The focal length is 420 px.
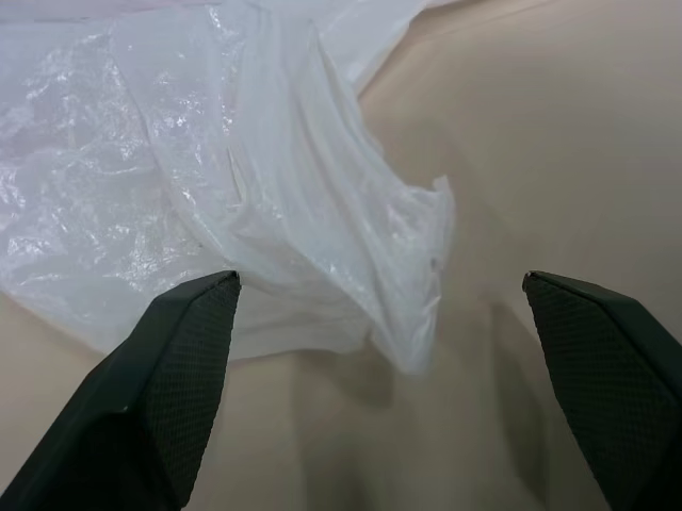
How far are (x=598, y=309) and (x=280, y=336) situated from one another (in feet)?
0.22

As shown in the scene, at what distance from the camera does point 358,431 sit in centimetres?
9.8

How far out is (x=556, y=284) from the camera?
0.299ft

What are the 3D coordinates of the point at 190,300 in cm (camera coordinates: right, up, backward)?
(-2.7, -0.8, -7.4)

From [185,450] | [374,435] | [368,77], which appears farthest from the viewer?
[368,77]

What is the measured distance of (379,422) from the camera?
9.8cm

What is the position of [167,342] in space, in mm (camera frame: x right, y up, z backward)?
(-27, -13, -65)

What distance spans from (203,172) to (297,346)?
0.05 metres

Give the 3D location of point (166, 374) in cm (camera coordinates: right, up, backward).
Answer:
(-2.6, -1.8, -6.3)

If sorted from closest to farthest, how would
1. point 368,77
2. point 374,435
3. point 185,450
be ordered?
point 185,450, point 374,435, point 368,77

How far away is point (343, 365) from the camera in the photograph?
4.08 inches

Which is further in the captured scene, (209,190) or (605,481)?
(209,190)

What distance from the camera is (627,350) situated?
0.217 feet

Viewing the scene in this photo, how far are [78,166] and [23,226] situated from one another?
0.02 meters

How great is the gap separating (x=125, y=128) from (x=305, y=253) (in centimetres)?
6.7

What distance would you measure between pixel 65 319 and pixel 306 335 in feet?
0.20

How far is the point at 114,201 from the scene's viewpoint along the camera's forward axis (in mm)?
114

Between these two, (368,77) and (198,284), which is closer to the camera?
(198,284)

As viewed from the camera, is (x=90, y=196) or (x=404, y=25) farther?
(x=404, y=25)

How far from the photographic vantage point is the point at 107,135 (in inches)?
4.69

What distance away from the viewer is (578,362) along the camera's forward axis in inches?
3.13

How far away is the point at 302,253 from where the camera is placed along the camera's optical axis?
0.332ft
